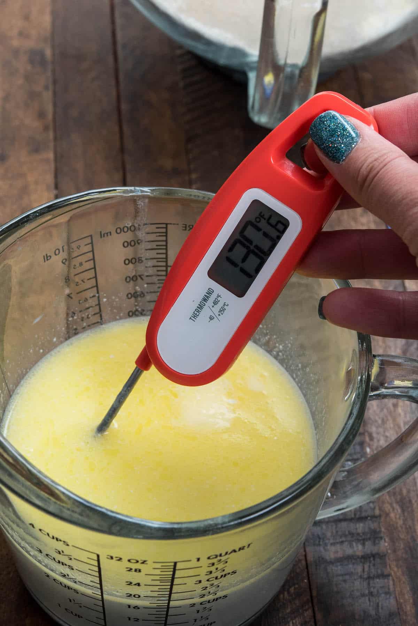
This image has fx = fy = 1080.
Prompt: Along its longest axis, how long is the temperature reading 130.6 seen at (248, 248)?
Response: Approx. 4cm

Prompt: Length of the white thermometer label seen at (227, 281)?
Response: Approx. 8cm

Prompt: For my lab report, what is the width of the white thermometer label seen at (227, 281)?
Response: Approx. 3cm

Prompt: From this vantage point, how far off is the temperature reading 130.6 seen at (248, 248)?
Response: Approx. 42cm

